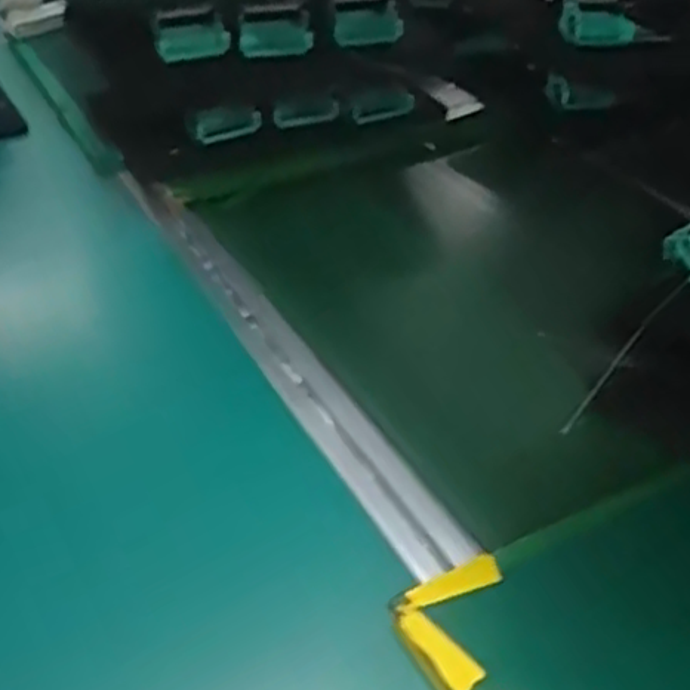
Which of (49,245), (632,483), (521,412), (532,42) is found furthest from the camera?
(532,42)

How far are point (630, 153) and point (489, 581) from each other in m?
0.622

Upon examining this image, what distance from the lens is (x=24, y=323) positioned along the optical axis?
1089 mm

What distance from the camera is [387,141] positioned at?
1019 millimetres

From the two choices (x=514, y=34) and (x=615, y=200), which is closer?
(x=615, y=200)

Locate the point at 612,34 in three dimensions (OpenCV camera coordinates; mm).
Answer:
(307, -357, 1053)

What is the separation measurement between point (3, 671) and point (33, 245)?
2.370ft

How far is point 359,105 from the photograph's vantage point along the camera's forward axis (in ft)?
3.412

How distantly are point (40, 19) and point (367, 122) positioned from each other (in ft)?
2.187

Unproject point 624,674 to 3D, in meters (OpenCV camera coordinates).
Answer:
(0.146, 0.173, 0.484)

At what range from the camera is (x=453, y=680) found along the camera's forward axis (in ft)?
1.553

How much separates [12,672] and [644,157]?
3.766 ft

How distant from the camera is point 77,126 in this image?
109.5 centimetres

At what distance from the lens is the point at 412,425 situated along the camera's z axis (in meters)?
0.747

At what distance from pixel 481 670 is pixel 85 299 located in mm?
769

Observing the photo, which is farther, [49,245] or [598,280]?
[49,245]

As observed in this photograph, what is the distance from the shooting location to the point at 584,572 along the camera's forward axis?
0.533 m

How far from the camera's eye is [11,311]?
107.3 centimetres

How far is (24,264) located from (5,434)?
300mm

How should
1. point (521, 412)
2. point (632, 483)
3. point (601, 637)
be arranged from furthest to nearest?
point (521, 412)
point (632, 483)
point (601, 637)

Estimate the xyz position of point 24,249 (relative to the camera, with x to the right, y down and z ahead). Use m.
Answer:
(-0.357, -0.106, 1.022)

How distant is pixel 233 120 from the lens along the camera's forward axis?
3.262 ft

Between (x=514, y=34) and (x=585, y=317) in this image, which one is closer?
(x=585, y=317)
